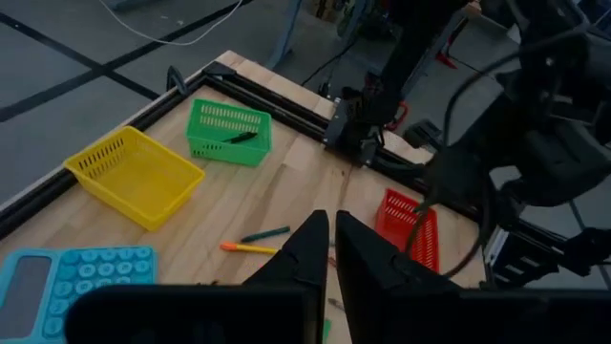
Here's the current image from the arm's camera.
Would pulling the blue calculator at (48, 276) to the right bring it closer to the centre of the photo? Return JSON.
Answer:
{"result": "yes"}
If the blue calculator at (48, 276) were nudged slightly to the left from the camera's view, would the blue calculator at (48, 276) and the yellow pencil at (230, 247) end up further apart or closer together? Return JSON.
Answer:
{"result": "further apart"}
